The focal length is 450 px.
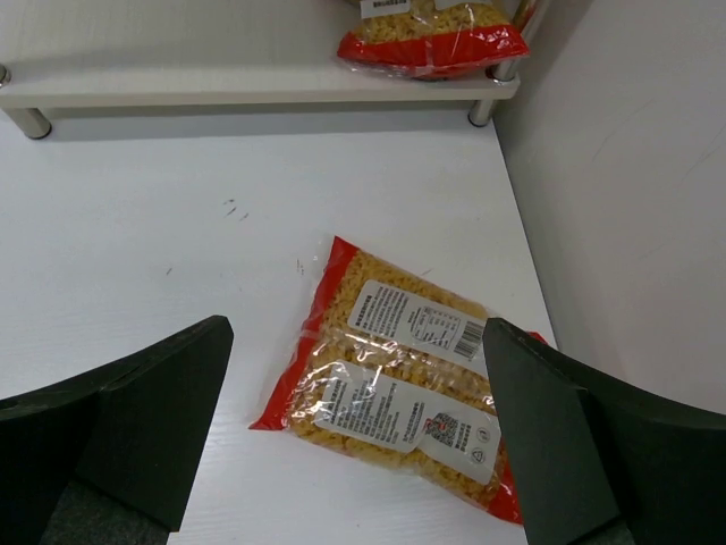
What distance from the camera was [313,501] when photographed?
0.347 metres

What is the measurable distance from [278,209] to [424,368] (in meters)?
0.212

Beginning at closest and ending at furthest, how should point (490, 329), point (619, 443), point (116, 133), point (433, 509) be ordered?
point (619, 443) < point (490, 329) < point (433, 509) < point (116, 133)

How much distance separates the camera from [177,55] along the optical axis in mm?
406

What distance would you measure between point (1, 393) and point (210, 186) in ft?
0.788

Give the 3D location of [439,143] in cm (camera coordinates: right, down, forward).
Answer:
(7.3, -13.7, 48.7)

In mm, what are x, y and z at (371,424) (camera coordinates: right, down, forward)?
(-1, 114, 328)

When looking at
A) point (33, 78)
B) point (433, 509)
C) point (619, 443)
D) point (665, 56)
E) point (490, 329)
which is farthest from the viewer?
point (33, 78)

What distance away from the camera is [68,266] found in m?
0.391

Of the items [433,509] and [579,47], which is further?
[579,47]

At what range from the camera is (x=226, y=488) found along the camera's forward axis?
1.124ft

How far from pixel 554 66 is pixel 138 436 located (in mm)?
463

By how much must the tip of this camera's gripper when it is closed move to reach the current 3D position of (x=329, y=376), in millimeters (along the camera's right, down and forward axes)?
(-27, 62, 189)

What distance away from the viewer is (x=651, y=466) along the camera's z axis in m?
0.059

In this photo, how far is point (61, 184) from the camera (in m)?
0.419

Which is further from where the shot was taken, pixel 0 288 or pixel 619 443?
pixel 0 288

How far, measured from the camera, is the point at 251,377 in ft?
1.232

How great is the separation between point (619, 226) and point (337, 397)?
0.265 m

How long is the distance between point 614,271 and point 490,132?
0.701 ft

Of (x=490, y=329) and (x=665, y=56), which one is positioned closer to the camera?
(x=490, y=329)

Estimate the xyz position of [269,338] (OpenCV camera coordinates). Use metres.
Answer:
(-0.091, 0.061, 0.389)

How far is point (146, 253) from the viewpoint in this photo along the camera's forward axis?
404 mm

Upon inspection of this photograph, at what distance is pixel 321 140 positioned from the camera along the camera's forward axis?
0.470m

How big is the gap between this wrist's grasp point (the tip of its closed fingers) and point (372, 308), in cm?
20.5

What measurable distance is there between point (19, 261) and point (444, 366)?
1.237 feet

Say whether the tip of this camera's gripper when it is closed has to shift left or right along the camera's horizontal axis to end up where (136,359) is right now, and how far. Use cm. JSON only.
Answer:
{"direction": "left", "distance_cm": 4.8}

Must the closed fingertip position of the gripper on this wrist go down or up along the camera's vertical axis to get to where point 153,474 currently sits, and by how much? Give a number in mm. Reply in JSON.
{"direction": "down", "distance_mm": 27}
